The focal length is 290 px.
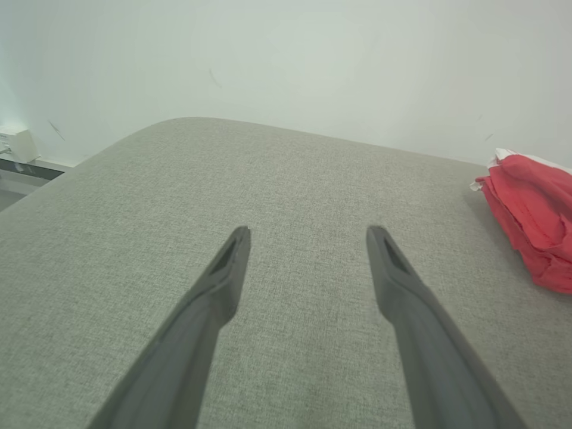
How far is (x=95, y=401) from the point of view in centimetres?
15.2

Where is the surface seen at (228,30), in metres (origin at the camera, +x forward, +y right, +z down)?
(0.566, -0.109, -0.351)

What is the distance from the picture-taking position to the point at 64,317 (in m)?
0.188

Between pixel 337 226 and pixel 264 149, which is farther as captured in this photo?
pixel 264 149

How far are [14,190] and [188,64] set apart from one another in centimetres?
60.3

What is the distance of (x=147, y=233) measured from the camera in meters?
0.246

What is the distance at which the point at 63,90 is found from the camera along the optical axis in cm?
72.3

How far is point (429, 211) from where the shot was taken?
0.909ft

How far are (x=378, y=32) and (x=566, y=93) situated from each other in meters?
0.363

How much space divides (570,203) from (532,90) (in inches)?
16.40

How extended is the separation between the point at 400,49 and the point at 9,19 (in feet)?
2.785

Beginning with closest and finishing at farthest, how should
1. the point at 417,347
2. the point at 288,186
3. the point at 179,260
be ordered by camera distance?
the point at 417,347 < the point at 179,260 < the point at 288,186

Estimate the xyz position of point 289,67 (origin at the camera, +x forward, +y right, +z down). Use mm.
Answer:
(576, 7, -290)

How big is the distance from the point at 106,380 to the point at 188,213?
0.142 meters

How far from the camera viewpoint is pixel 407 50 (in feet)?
1.684

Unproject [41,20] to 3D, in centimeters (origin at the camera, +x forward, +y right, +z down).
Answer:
(64.0, -53.0, -42.1)

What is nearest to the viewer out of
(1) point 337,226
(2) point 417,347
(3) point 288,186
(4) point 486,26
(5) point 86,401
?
(2) point 417,347

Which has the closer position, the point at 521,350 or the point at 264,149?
the point at 521,350

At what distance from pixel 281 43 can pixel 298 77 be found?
6.6 centimetres

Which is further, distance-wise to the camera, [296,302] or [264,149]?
[264,149]

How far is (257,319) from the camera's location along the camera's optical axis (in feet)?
0.612

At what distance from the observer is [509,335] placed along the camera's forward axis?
0.584 ft

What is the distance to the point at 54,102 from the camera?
749 millimetres
